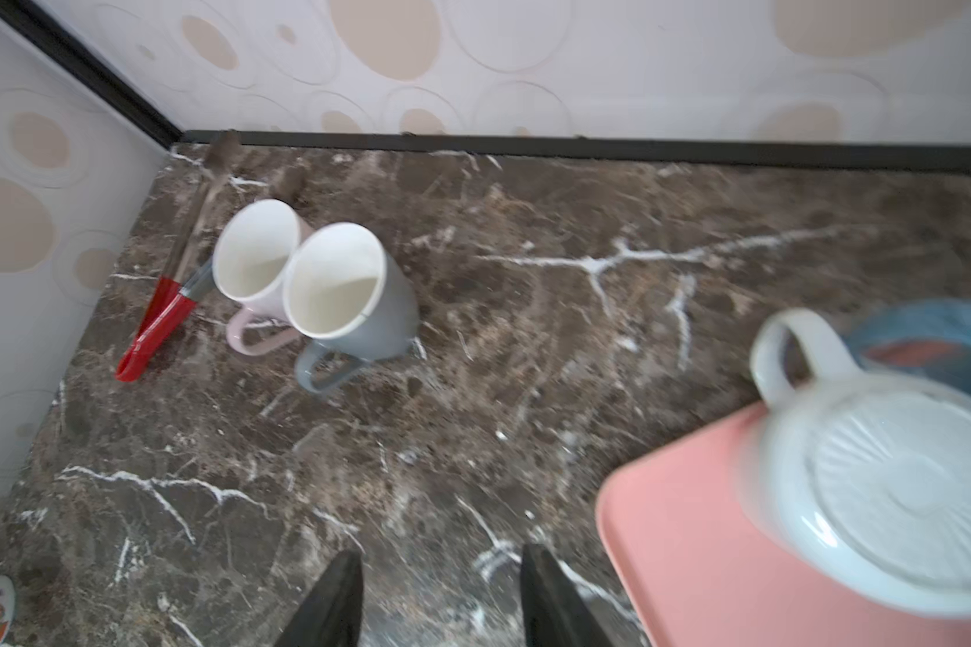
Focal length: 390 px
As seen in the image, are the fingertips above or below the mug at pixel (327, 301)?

In the image, the fingertips are below the mug at pixel (327, 301).

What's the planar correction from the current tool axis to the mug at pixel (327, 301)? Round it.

Move 0.09 metres left and 0.02 metres down.

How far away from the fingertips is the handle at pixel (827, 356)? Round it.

0.22 metres from the fingertips.

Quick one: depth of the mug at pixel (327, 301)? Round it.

0.31 metres or so.

